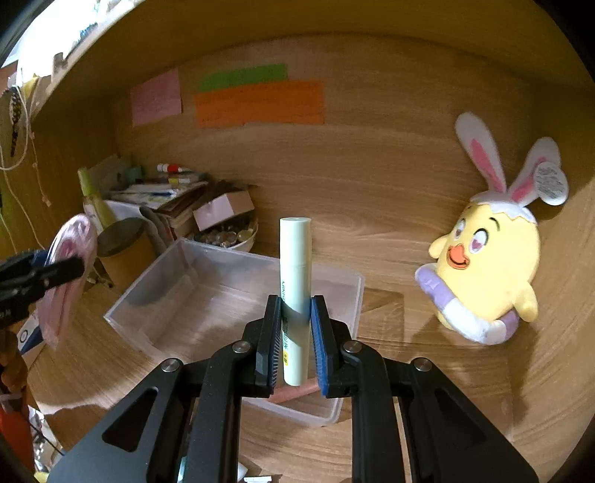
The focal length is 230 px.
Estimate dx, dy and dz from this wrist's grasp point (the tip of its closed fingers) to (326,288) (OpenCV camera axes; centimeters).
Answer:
(4.0, 1.3, 14.5)

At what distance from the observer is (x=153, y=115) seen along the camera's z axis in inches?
12.93

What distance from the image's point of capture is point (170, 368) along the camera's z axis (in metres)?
0.062

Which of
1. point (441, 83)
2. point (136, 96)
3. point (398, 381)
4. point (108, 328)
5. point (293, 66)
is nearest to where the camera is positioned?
point (398, 381)

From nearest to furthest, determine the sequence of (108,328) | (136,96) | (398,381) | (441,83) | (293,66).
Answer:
1. (398,381)
2. (441,83)
3. (293,66)
4. (108,328)
5. (136,96)

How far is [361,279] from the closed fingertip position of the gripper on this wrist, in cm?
13.2

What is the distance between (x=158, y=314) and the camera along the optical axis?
271 millimetres

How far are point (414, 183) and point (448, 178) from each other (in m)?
0.053

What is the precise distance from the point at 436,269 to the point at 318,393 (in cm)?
21.1

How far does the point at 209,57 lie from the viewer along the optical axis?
0.815 ft

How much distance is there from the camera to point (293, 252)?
106 millimetres

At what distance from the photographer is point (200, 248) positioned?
303 millimetres

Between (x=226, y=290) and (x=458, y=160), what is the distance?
388mm

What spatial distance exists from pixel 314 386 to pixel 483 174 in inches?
13.00

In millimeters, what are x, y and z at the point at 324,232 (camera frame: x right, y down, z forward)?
(54, -25, 380)

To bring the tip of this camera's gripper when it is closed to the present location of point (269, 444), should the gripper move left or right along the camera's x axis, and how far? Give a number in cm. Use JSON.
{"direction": "left", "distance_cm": 2.3}

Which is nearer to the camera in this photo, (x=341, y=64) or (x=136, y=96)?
(x=341, y=64)

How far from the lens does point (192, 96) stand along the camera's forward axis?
295 mm

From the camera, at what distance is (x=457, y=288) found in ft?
0.675

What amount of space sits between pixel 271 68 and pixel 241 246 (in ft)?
0.877

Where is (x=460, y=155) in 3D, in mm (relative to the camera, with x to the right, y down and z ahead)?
(231, -126, 236)

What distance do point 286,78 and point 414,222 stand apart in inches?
11.13

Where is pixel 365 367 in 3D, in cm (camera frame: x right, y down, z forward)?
(2.4, 3.9, 6.5)

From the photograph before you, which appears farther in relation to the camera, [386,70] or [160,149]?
[160,149]

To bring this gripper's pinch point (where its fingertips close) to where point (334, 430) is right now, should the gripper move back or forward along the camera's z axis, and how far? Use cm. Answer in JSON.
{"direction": "forward", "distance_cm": 4.3}

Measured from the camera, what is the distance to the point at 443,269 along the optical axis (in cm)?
23.6

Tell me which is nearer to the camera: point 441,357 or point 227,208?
point 441,357
